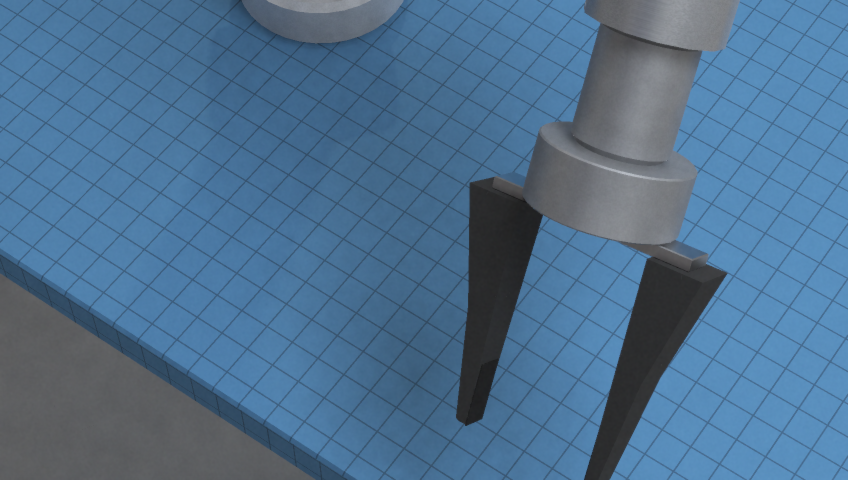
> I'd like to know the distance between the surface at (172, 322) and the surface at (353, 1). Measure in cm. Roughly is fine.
22
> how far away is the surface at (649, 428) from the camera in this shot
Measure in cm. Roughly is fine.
96
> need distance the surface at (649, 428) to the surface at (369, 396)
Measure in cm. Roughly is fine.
15
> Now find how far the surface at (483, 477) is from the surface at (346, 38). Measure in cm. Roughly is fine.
29
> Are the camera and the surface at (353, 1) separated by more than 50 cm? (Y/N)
Y
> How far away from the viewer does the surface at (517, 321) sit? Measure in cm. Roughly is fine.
100
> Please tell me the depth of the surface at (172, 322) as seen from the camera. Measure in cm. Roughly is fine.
100
